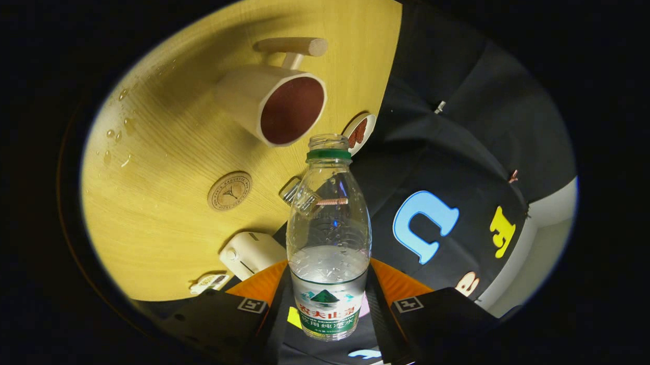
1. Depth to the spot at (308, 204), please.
Estimated at 10.5 centimetres.
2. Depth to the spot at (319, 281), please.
Estimated at 9.2 centimetres.
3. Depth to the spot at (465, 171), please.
Estimated at 65.4 centimetres.
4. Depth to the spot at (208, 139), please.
Estimated at 19.2 centimetres.
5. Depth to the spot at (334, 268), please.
Estimated at 9.4 centimetres.
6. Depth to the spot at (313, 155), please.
Estimated at 11.1 centimetres.
